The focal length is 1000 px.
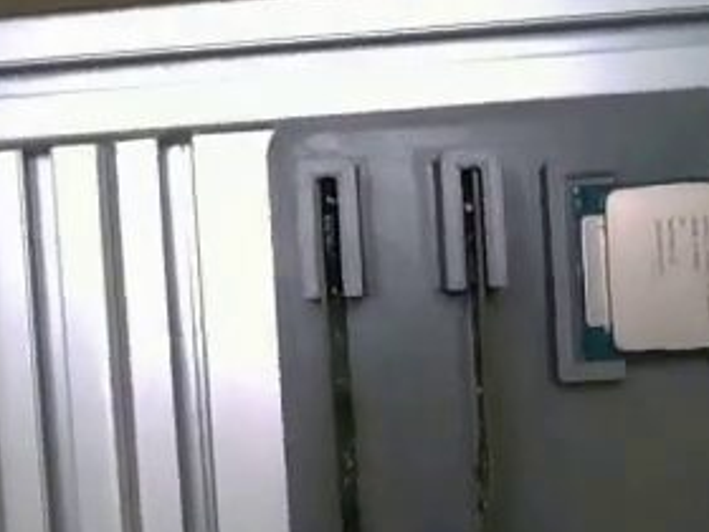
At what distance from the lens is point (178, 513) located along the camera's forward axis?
270 millimetres

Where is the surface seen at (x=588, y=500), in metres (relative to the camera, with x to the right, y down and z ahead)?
(0.062, 0.063, 0.267)

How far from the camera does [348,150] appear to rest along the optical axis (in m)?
0.27

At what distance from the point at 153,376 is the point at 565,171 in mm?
123

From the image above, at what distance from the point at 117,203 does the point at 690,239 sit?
0.498 ft

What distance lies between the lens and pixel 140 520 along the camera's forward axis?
0.27 metres

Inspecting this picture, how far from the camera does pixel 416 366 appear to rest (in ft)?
0.88

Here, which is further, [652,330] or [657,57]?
[657,57]

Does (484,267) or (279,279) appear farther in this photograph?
(279,279)

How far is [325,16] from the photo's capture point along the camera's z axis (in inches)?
10.85

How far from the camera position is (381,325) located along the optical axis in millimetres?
270

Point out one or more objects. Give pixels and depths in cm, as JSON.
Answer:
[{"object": "like strip", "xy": [477, 444], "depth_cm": 26.7}, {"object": "ram", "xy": [345, 444], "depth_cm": 26.5}, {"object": "slatted metal table", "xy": [1, 396], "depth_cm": 27.2}, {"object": "grey tray", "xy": [631, 520], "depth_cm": 26.6}, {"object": "square silver chip", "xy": [682, 269], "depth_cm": 25.6}]

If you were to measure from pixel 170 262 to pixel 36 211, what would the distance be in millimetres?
41

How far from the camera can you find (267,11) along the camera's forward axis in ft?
0.90

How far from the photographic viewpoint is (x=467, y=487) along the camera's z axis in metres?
0.27

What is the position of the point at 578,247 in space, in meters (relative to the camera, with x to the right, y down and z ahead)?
(0.057, -0.005, 0.259)

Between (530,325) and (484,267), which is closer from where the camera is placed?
(484,267)
